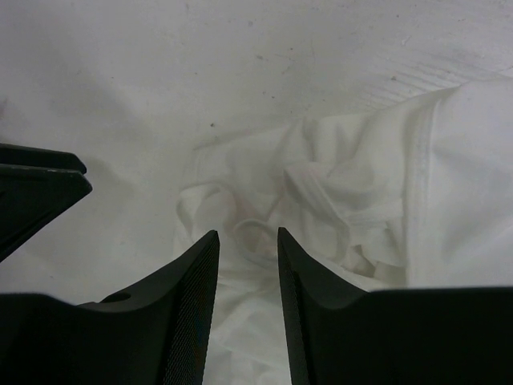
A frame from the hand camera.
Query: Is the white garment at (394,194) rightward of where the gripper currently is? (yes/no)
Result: yes
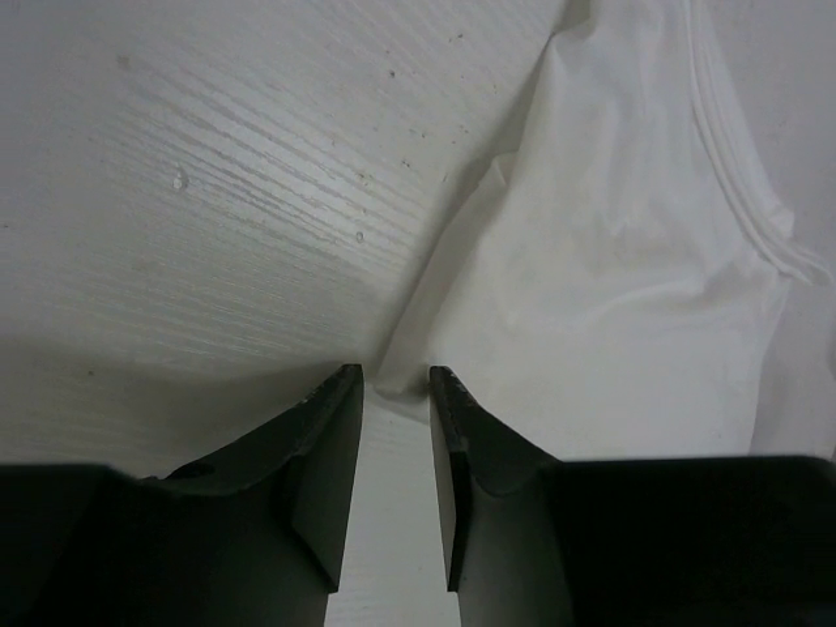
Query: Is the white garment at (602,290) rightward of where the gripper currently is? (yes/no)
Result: yes
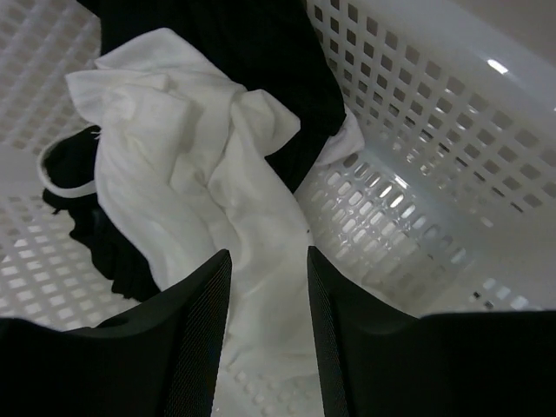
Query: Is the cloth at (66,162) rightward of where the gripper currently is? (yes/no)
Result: no
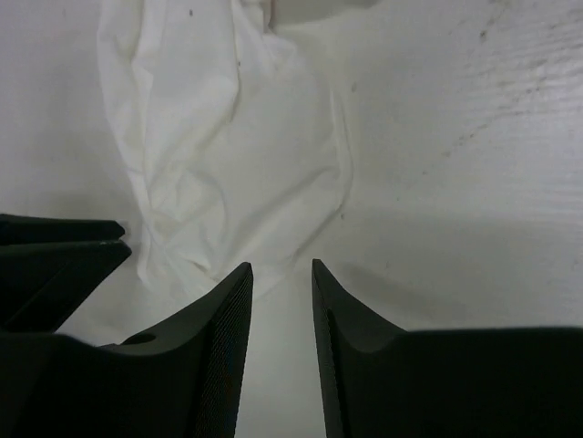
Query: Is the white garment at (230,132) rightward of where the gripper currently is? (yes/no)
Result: no
